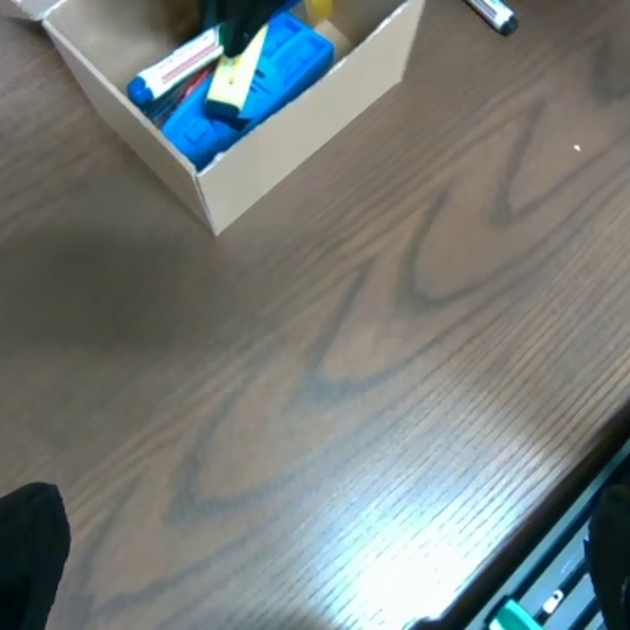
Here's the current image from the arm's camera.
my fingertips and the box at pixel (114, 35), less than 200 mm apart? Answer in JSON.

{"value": false}

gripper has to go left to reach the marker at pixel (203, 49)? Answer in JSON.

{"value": true}

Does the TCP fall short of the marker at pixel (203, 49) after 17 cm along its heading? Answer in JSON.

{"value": true}

